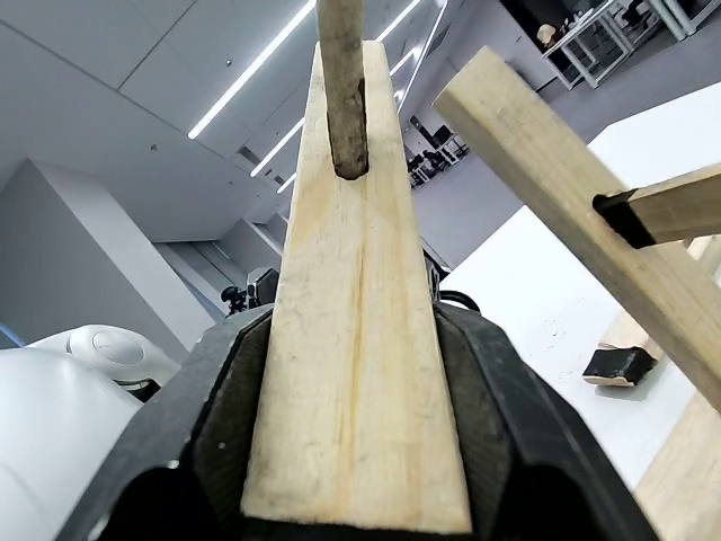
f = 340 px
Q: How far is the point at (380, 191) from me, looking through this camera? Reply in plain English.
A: The depth of the point at (380, 191) is 0.102 m.
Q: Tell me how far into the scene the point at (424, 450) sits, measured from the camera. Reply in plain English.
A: Looking through the camera, the point at (424, 450) is about 0.064 m away.
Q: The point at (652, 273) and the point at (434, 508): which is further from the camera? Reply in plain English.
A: Of the two, the point at (652, 273) and the point at (434, 508), the farther is the point at (652, 273).
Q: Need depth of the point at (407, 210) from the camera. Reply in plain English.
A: The range from the camera to the point at (407, 210) is 0.099 m.
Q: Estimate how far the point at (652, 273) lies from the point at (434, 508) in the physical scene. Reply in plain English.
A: The estimated distance from the point at (652, 273) to the point at (434, 508) is 0.124 m.
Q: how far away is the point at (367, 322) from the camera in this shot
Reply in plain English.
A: The point at (367, 322) has a depth from the camera of 0.081 m.
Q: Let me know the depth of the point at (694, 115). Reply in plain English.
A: The point at (694, 115) has a depth from the camera of 0.448 m.
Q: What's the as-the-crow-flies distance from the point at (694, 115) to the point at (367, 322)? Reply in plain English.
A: Going straight from the point at (694, 115) to the point at (367, 322) covers 0.627 m.
